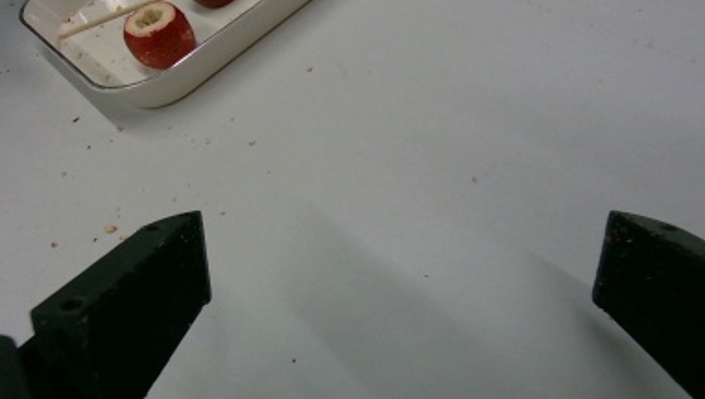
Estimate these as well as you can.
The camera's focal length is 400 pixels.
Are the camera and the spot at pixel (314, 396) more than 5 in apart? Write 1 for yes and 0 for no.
0
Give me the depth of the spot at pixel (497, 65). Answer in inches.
Around 6.1 in.
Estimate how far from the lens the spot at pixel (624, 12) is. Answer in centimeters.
That's 15.7 cm.
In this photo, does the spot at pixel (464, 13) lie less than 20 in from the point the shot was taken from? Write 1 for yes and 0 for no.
1
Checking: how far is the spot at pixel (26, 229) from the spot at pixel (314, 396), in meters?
Just about 0.137 m.
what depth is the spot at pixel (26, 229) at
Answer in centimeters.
Its depth is about 16.1 cm.
